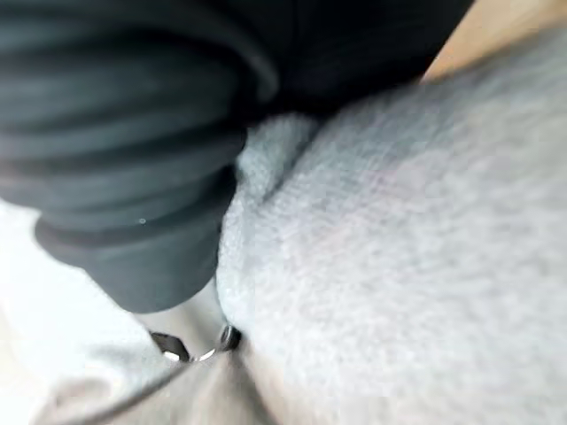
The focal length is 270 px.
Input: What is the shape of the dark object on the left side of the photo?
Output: It is rounded and ridged, narrowing to a blunt end at the bottom.
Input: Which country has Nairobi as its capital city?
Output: Kenya
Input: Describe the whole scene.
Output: This is a blurry close-up dominated by soft grey fabric on the right. A dark, ridged object reaches in from the upper left and presses near the fabric. Small dark and shiny details show near the bottom, with a pale area at the left and a tan patch in the top right corner.
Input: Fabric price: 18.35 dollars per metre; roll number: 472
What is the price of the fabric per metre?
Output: 18.35 dollars
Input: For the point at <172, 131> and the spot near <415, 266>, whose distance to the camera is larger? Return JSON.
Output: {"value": "point at <172, 131>"}
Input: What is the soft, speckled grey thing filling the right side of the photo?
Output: Grey fabric
